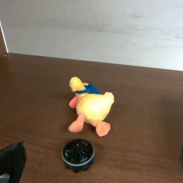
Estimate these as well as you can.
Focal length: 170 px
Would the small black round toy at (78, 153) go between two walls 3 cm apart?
no

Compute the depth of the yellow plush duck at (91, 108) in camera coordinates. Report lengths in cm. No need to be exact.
The yellow plush duck at (91, 108) sits about 32 cm away.

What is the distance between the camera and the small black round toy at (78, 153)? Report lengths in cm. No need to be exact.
About 26 cm.

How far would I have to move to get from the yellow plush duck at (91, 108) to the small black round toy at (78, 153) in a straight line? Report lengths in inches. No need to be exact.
4 in

